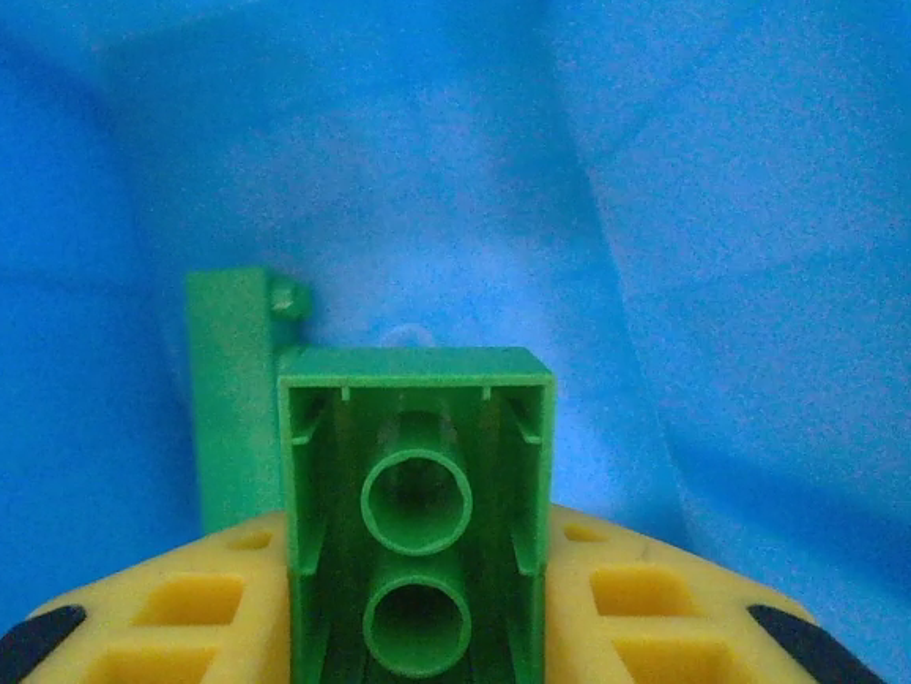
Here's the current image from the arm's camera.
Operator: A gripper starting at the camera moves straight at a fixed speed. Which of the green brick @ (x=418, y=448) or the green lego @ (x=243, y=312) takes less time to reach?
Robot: The green brick.
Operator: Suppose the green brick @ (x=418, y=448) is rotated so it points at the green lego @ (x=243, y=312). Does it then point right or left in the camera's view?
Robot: Left.
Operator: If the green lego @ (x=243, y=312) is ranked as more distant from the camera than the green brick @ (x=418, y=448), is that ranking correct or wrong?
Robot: Correct.
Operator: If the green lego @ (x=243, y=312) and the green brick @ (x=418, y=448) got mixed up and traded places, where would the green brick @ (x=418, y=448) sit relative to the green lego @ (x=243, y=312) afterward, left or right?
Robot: Left.
